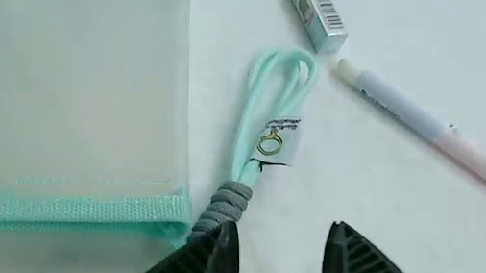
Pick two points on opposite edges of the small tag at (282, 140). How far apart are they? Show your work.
Actual span ≈ 2.1 cm
Edges: (261, 133), (297, 145)
Span in the image = √((297 − 261)² + (145 − 133)²) = 38 px
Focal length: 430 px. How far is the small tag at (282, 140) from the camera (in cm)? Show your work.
Distance from the camera = focal length × actual span / span in the image = 430 × 2.1 / 38 = 23.8 cm
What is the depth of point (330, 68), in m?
0.270
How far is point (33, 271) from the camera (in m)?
0.183
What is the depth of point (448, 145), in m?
0.265
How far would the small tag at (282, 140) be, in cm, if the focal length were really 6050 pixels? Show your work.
Distance from the camera = focal length × actual span / span in the image = 6050 × 2.1 / 38 = 334.3 cm
